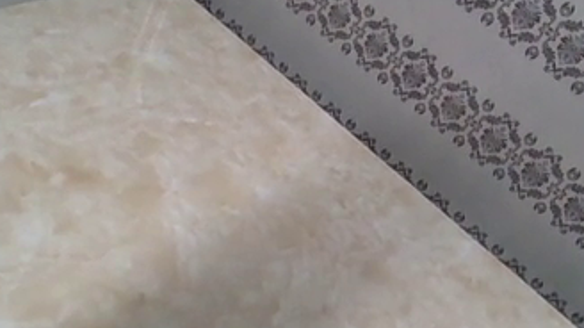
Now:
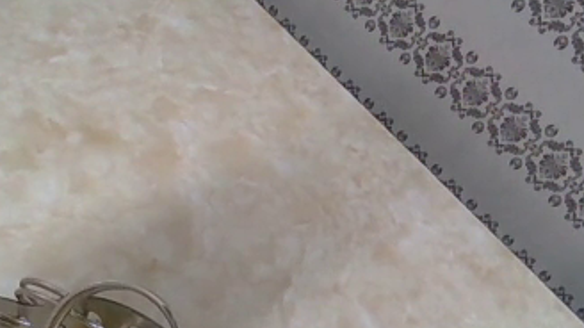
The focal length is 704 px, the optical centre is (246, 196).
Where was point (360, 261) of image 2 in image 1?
[348, 281]
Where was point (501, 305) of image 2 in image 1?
[492, 315]
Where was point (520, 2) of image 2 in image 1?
[489, 16]
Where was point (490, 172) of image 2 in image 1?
[473, 183]
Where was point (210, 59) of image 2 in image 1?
[190, 92]
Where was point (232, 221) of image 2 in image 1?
[217, 250]
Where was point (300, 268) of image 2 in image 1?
[287, 292]
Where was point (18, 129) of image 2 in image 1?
[1, 174]
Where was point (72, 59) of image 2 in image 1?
[52, 102]
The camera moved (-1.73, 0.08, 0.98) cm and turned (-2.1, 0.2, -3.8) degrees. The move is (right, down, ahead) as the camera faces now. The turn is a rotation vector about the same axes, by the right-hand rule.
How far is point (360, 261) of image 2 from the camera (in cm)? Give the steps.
Same point in image 1: (348, 281)
Lens distortion: small
With the camera's turn undone = (348, 281) rotated by (2.1, -0.2, 3.8) degrees = (340, 261)
Disparity in x = 340 - 360 = -20 px
Pixels from centre = 340 - 246 = 94 px
Depth = (focal length × move right - pixels from centre × move ahead) / disparity = (704 × (-1.73) - 94 × 0.98) / (-20) = (-1217.92 - 92.12) / (-20) = -1310.04 / (-20) = 65.5 cm
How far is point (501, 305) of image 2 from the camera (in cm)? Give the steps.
Same point in image 1: (492, 315)
Lens distortion: small
With the camera's turn undone = (492, 315) rotated by (2.1, -0.2, 3.8) degrees = (480, 304)
Disparity in x = 480 - 501 = -21 px
Pixels from centre = 480 - 246 = 234 px
Depth = (focal length × move right - pixels from centre × move ahead) / disparity = (704 × (-1.73) - 234 × 0.98) / (-21) = (-1217.92 - 229.32) / (-21) = -1447.24 / (-21) = 68.9 cm
